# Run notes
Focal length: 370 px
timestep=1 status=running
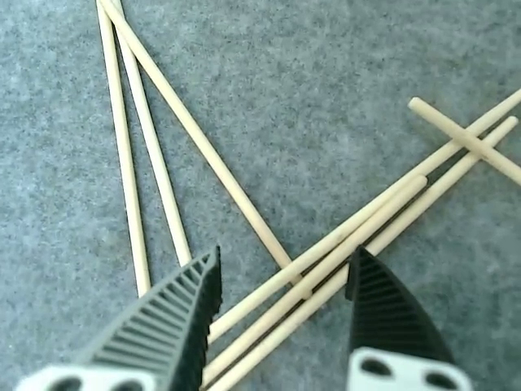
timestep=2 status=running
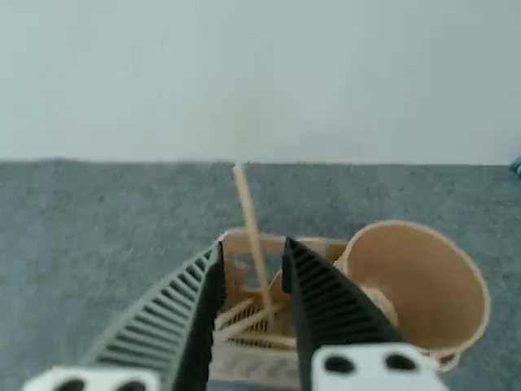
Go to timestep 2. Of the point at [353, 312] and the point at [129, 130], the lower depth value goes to the point at [353, 312].
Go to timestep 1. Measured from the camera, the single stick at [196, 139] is 13.9 centimetres away.
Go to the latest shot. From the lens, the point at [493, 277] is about 39.8 centimetres away.
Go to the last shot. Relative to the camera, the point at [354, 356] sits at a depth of 7.4 centimetres.
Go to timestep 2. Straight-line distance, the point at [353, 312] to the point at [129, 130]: 35.3 centimetres.
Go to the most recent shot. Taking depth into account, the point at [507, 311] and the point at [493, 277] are 3.6 centimetres apart.
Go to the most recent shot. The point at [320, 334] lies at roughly 8.5 centimetres from the camera.
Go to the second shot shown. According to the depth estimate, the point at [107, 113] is 38.7 centimetres from the camera.
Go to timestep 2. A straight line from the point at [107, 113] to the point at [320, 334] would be 36.5 centimetres long.
